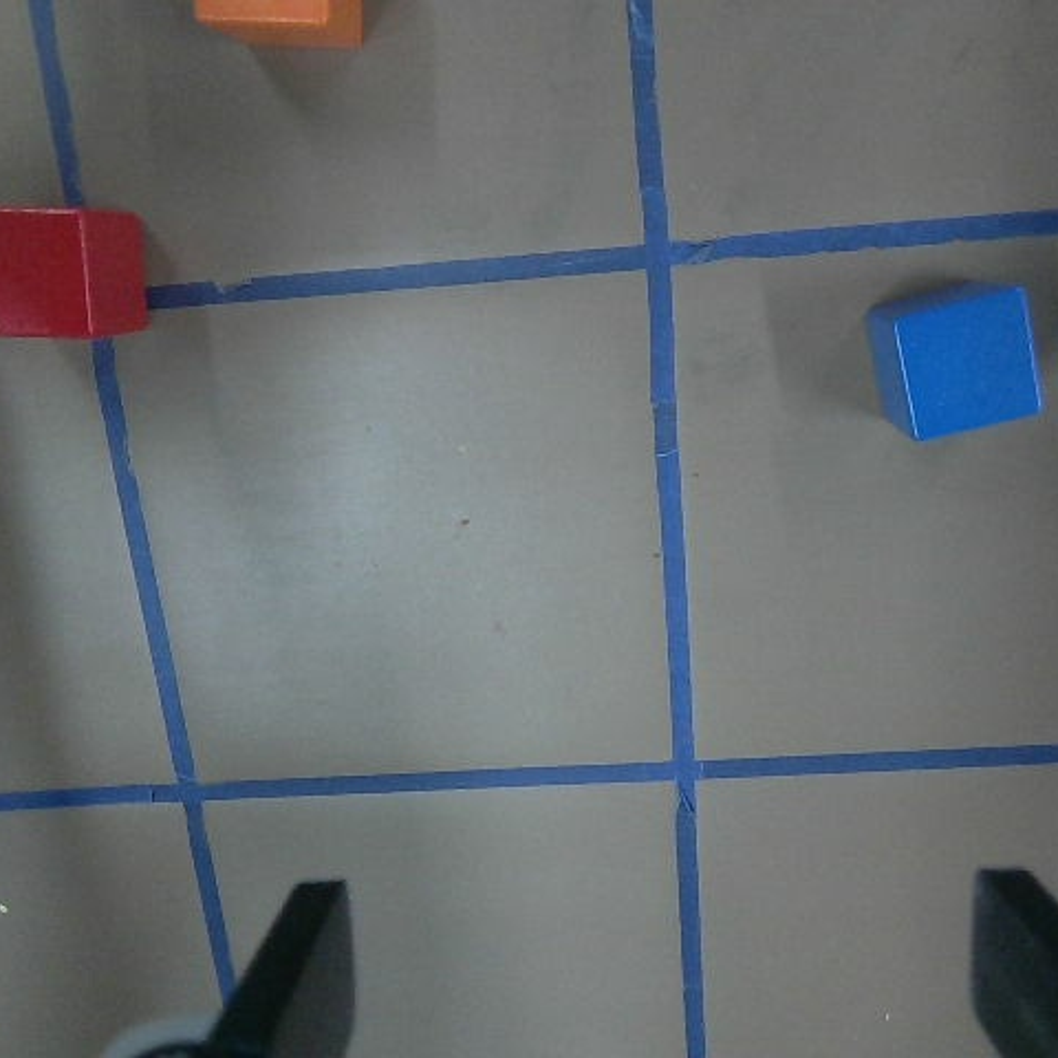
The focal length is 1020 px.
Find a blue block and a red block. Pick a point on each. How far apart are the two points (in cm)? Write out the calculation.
Blue block: pixel (955, 351), depth ≈ 38.3 cm
Red block: pixel (54, 274), depth ≈ 39.5 cm
Gap across the image ≈ 34.5 cm
Depth gap = 39.5 − 38.3 = 1.2 cm
Total distance = √(gap across the image² + depth gap²) = √(34.5² + 1.2²) = 34.5 cm
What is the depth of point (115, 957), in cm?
53.8
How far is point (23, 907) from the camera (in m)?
0.532
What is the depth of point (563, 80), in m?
0.412
